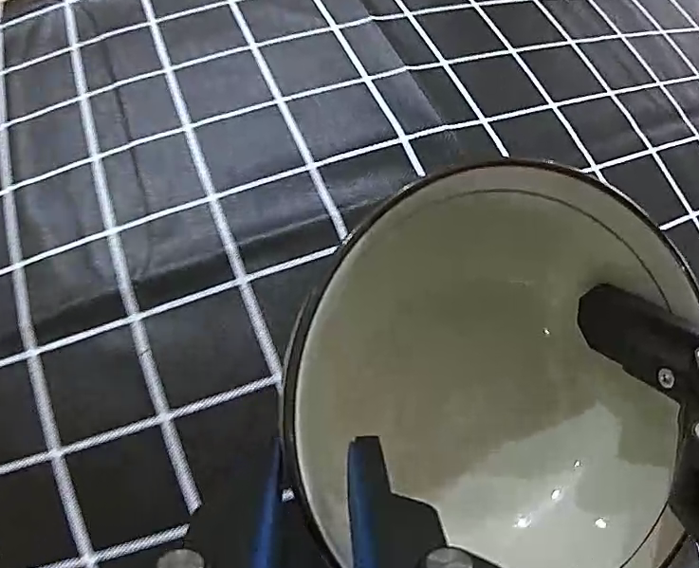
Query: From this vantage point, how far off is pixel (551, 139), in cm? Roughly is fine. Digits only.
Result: 31
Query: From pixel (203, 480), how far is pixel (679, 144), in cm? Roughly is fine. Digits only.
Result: 34
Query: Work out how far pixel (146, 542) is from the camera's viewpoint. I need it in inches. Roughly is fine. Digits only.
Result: 8
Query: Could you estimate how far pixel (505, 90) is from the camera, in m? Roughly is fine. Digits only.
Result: 0.32
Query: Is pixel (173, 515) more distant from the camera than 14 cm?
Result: Yes
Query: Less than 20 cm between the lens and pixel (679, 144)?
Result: No
